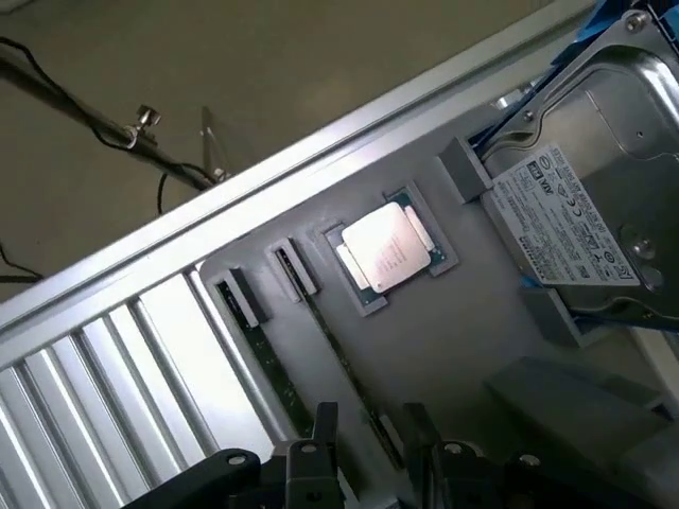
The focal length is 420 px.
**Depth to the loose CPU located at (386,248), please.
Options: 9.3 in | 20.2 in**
9.3 in

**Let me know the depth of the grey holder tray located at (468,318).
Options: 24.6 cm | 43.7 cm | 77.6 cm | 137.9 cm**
24.6 cm

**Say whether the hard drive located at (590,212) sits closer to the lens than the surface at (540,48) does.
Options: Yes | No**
Yes

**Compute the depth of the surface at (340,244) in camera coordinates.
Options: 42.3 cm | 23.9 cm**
23.9 cm

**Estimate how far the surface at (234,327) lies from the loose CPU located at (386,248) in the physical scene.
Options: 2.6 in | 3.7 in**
3.7 in

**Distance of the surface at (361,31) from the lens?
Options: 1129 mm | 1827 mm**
1129 mm

